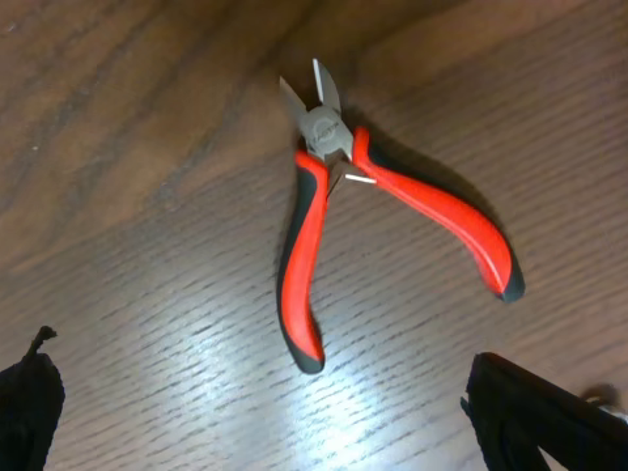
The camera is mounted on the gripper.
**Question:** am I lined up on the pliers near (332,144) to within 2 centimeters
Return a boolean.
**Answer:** false

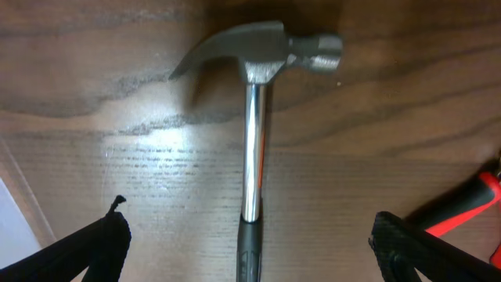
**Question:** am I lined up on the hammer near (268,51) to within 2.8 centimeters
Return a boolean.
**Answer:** false

